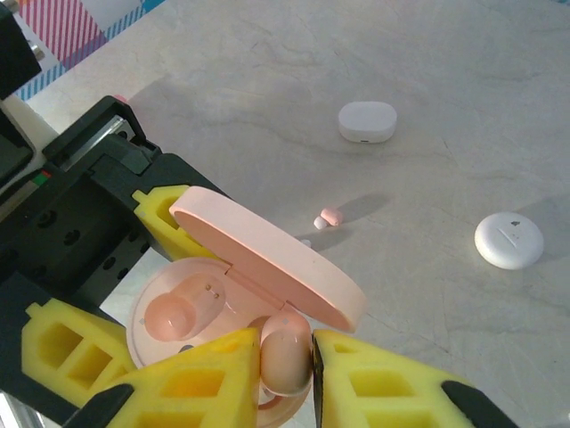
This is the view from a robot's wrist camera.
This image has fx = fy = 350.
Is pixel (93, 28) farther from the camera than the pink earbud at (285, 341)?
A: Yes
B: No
A

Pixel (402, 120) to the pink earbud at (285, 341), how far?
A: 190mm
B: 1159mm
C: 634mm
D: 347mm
D

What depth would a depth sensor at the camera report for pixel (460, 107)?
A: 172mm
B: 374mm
B

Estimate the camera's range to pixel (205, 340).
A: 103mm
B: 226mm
A

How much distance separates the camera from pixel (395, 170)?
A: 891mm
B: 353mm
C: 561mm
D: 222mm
B

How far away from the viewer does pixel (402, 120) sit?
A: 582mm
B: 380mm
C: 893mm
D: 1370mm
B

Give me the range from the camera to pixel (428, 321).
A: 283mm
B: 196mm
A

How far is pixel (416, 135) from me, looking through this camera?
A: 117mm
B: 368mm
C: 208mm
B

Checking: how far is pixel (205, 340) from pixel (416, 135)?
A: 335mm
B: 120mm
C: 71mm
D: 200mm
A

